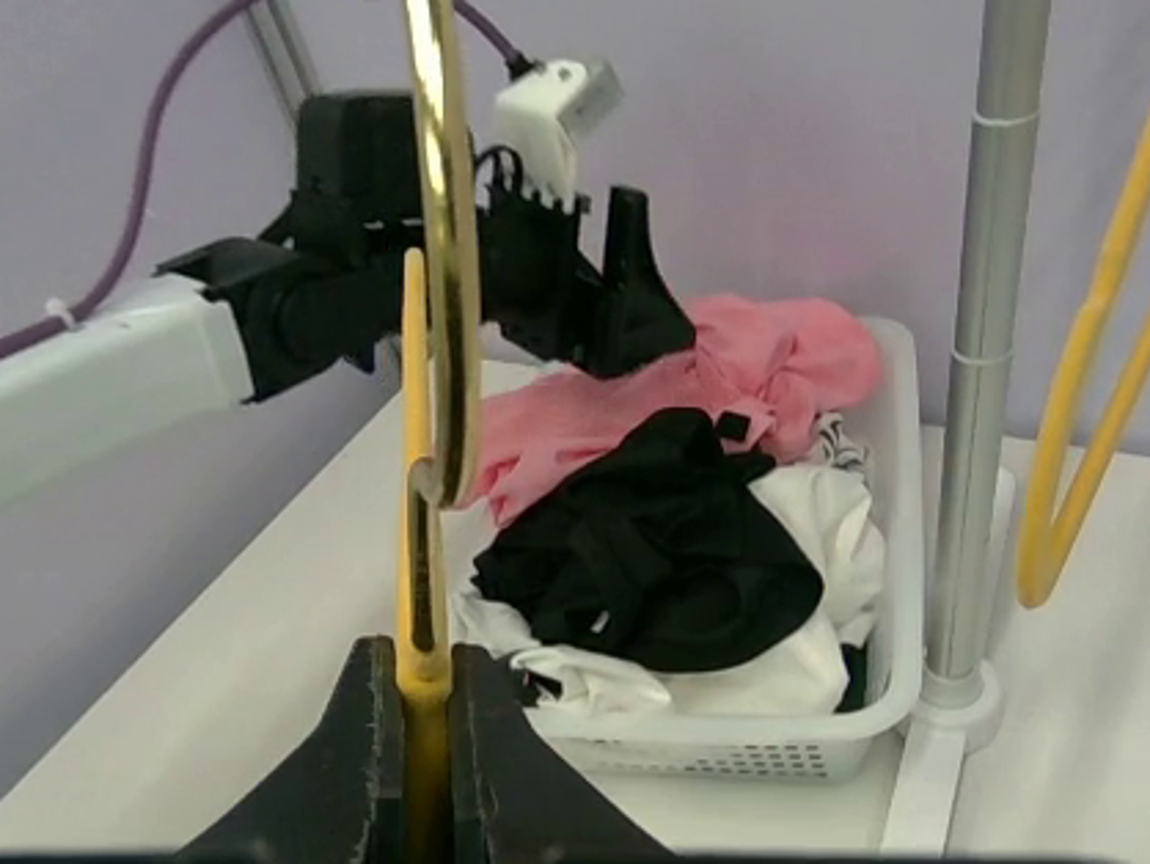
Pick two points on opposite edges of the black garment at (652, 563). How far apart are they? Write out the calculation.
Actual span: about 13.9 cm
Endpoints: (583, 469), (728, 667)
Span in the image = sqrt((728 - 583)^2 + (667 - 469)^2) = 245 px
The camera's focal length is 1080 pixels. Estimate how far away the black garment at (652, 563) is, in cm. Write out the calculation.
Distance = focal length * actual span / span in the image = 1080 * 13.9 / 245 = 61.3 cm
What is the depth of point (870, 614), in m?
0.588
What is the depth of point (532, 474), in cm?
64.7
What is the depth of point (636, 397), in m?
0.672
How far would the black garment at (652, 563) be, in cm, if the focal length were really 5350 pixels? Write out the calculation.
Distance = focal length * actual span / span in the image = 5350 * 13.9 / 245 = 303.5 cm
